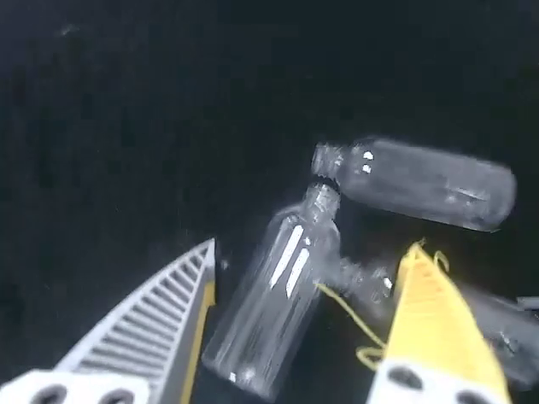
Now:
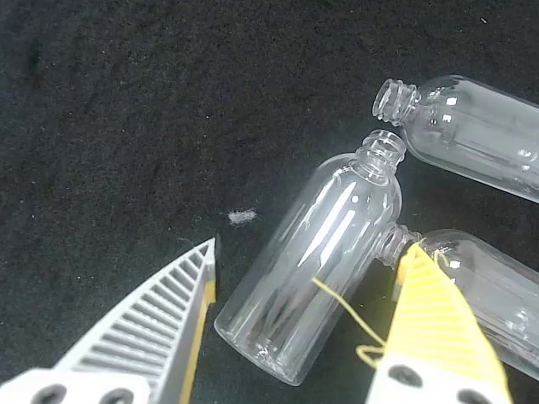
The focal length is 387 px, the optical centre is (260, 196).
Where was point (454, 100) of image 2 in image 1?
[370, 154]
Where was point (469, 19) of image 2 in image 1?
[390, 81]
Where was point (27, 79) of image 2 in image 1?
[38, 171]
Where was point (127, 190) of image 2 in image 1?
[125, 251]
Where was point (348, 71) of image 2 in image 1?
[296, 134]
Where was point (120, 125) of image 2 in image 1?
[116, 200]
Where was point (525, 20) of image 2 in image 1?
[438, 74]
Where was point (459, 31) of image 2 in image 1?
[383, 91]
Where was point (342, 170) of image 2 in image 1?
[292, 219]
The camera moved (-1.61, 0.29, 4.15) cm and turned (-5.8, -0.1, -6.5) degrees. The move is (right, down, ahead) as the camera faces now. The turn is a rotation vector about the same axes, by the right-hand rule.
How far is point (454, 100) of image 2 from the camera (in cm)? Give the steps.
Match in image 1: (370, 154)
Lens distortion: small
Corrected for the turn = (370, 154) rotated by (5.8, 0.1, 6.5) degrees = (379, 127)
Shift in x = 379 - 454 = -75 px
Pixels from centre = 379 - 260 = 119 px
Depth = (focal length * move right - pixels from centre * move ahead) / shift = (387 * (-1.61) - 119 * 4.15) / (-75) = (-623.07 - 493.85) / (-75) = -1116.92 / (-75) = 14.9 cm
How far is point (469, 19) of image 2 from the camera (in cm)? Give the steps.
Match in image 1: (390, 81)
Lens distortion: small
Corrected for the turn = (390, 81) rotated by (5.8, 0.1, 6.5) degrees = (410, 53)
Shift in x = 410 - 469 = -59 px
Pixels from centre = 410 - 260 = 150 px
Depth = (focal length * move right - pixels from centre * move ahead) / shift = (387 * (-1.61) - 150 * 4.15) / (-59) = (-623.07 - 622.5) / (-59) = -1245.57 / (-59) = 21.1 cm
